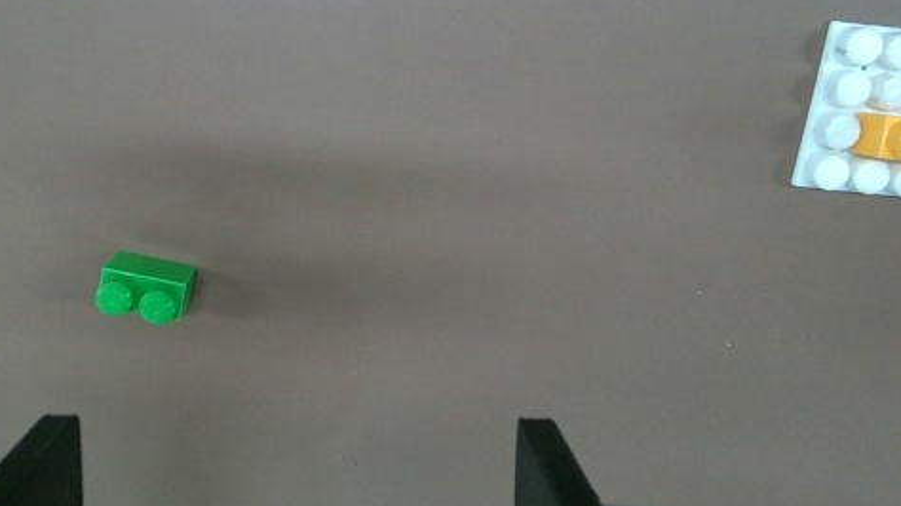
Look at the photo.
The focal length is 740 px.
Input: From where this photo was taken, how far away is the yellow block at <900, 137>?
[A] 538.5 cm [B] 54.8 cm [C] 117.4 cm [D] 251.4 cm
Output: [B]
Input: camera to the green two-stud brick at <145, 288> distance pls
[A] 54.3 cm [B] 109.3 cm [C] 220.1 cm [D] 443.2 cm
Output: [A]
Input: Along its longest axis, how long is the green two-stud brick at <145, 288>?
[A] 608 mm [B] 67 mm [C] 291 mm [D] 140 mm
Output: [B]
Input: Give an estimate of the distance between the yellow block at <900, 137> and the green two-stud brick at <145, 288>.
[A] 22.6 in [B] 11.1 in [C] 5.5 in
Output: [A]
